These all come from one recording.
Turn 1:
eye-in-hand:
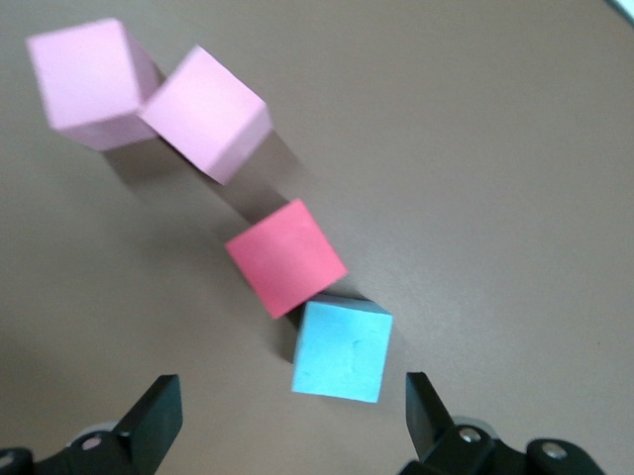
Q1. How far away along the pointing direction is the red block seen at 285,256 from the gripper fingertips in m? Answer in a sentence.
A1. The approach-axis offset between the TCP and the red block seen at 285,256 is 0.096 m.

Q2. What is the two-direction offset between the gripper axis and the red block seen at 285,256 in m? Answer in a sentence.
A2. Pointing the fingers straight at the red block seen at 285,256 calls for a shift of 0.010 m to the left and 0.037 m up.

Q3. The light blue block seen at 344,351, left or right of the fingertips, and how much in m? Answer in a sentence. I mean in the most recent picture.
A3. The left/right displacement of the light blue block seen at 344,351 relative to the tool tip is 0.028 m to the right.

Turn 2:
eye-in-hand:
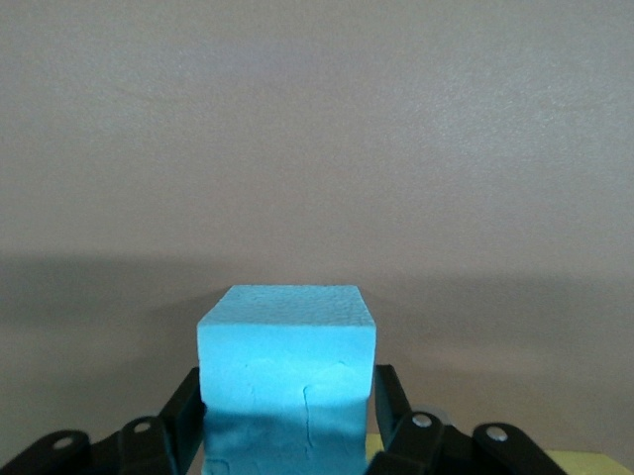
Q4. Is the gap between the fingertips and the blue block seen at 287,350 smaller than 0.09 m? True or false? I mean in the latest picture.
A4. true

